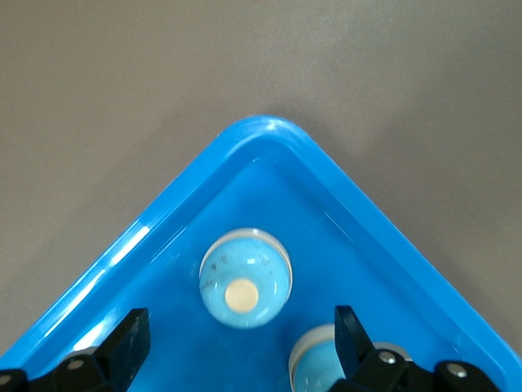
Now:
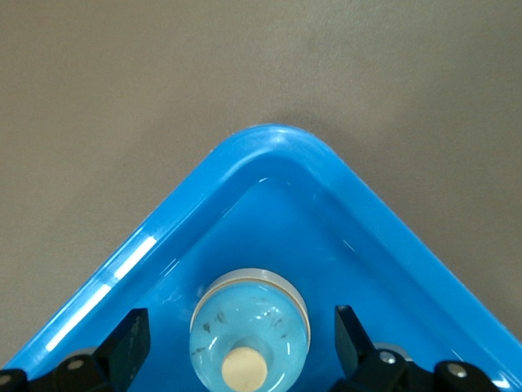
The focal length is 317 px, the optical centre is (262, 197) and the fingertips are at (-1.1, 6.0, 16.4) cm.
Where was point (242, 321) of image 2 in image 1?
[240, 262]
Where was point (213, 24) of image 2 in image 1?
[219, 37]
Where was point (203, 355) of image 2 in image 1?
[210, 288]
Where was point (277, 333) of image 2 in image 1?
[266, 271]
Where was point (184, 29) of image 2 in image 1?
[196, 40]
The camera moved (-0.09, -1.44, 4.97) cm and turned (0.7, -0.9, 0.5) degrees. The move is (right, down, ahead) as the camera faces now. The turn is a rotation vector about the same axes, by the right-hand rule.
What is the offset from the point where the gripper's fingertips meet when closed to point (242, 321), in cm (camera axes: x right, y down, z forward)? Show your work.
Match in image 1: (240, 262)
Lens distortion: small
Without the rotation = (240, 262) rotated by (-0.7, 0.9, -0.5) degrees = (246, 266)
Shift in y = 266 - 321 = -55 px
Pixels from centre = 266 - 197 = 69 px
Depth = (focal length * move down - pixels from centre * move ahead) / shift = (317 * (-1.44) - 69 * 4.97) / (-55) = (-456.48 - 342.93) / (-55) = -799.41 / (-55) = 14.5 cm
Right of the camera = (x - centre x) * depth / focal length = (242 - 262) * 14.5 / 317 = -0.9 cm
Down from the camera = (y - centre y) * depth / focal length = (321 - 197) * 14.5 / 317 = 5.7 cm
Offset = (right, down, depth) - fingertips = (-0.9, 5.7, 14.5) - (-1.1, 6.0, 16.4) = (0.2, -0.3, -1.9) cm
Between the fingers? yes
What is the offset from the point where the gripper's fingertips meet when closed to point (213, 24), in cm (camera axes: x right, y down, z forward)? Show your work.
Match in image 1: (219, 37)
Lens distortion: small
Without the rotation = (219, 37) rotated by (-0.7, 0.9, -0.5) degrees = (223, 43)
Shift in y = 43 - 24 = 19 px
Pixels from centre = 43 - 197 = -154 px
Depth = (focal length * move down - pixels from centre * move ahead) / shift = (317 * (-1.44) - (-154) * 4.97) / 19 = (-456.48 - (-765.38)) / 19 = 308.9 / 19 = 16.3 cm
Right of the camera = (x - centre x) * depth / focal length = (213 - 262) * 16.3 / 317 = -2.5 cm
Down from the camera = (y - centre y) * depth / focal length = (24 - 197) * 16.3 / 317 = -8.9 cm
Offset = (right, down, depth) - fingertips = (-2.5, -8.9, 16.3) - (-1.1, 6.0, 16.4) = (-1.4, -14.9, -0.1) cm
Between the fingers? no
